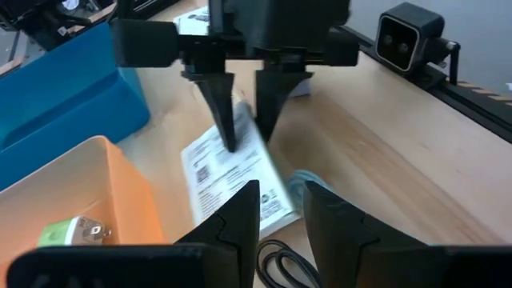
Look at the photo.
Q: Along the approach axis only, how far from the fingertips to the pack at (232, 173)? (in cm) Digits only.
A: 10.1
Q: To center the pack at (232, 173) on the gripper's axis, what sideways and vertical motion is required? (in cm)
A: 3.2 to the left, 4.0 down
